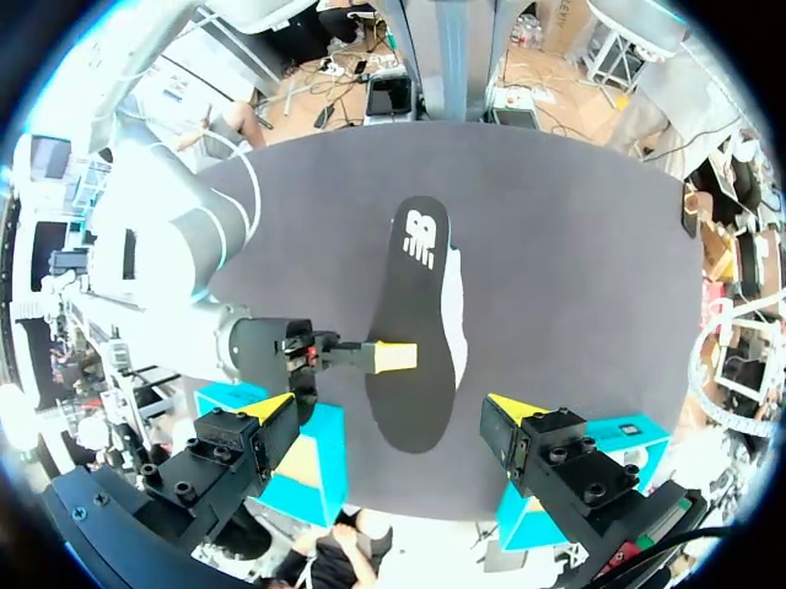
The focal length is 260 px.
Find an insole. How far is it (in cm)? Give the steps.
Pixel: (413, 330)
Endpoints: (372, 324), (442, 324)
Apparent size = 442 − 372 = 70 px
True size ≈ 6.6 cm
Distance = focal length × true size ÷ apparent size = 260 × 6.6 ÷ 70 = 24.5 cm
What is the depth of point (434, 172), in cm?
47.6
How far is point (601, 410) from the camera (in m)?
0.412
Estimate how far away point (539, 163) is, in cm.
42.6
